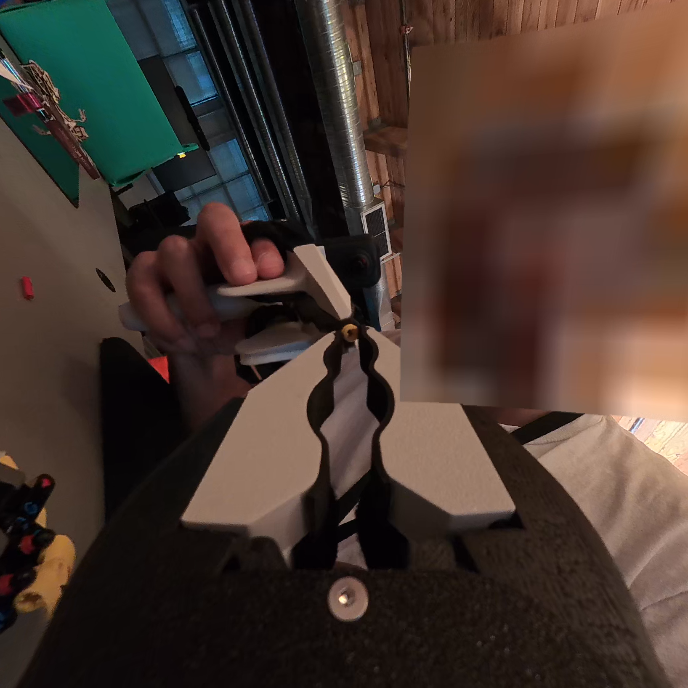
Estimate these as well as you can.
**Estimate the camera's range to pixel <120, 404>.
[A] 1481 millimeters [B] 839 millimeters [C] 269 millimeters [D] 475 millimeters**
C

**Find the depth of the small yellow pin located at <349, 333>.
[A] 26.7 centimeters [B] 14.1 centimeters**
B

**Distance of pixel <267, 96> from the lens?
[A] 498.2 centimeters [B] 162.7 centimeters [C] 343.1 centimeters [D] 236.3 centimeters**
A

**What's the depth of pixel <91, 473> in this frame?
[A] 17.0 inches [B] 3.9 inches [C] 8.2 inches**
C

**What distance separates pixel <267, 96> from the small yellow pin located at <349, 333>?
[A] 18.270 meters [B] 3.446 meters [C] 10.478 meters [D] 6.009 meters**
D

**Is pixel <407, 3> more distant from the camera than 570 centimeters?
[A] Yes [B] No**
B

